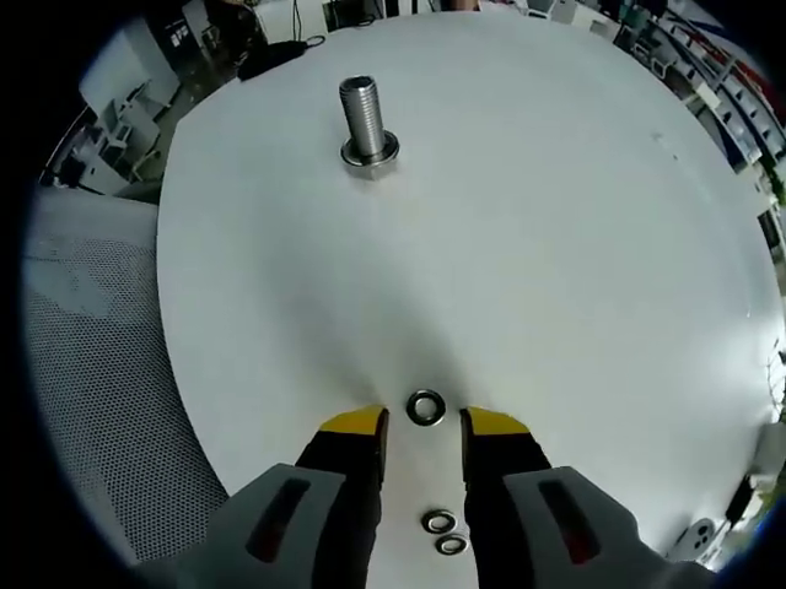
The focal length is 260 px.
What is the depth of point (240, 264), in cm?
14.2
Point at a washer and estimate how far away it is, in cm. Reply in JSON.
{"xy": [425, 406], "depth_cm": 12.1}
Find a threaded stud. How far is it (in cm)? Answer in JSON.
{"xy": [365, 120], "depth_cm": 11.2}
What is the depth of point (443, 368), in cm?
12.5
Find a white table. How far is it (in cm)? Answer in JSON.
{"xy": [553, 221], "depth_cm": 14.4}
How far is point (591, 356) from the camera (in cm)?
12.4
